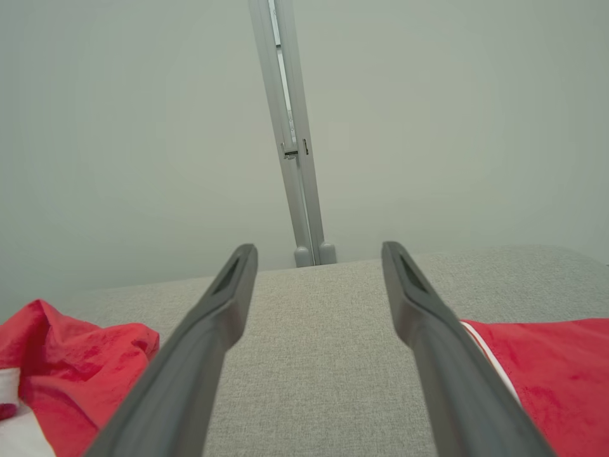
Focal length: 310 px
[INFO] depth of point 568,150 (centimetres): 67
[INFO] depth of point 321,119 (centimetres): 67
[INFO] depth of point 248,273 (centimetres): 10
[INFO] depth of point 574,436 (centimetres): 19
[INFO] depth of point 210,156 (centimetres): 70
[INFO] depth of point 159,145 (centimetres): 69
